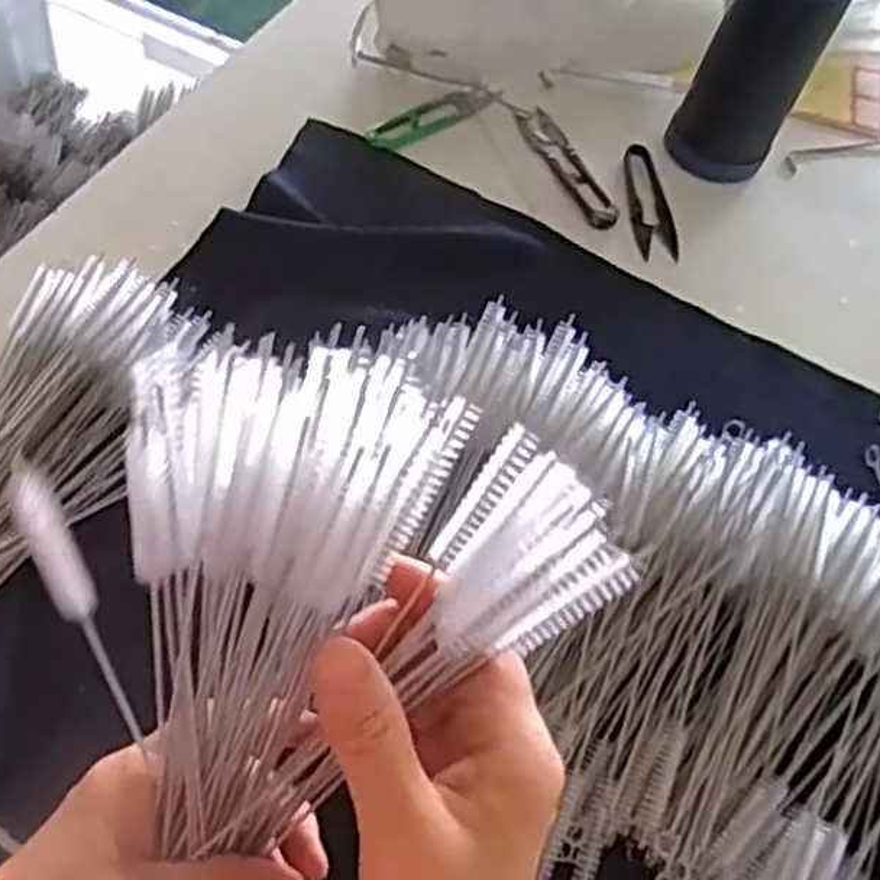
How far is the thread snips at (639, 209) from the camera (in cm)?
68.1
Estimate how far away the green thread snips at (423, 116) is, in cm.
70.8
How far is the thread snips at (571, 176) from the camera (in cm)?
69.3
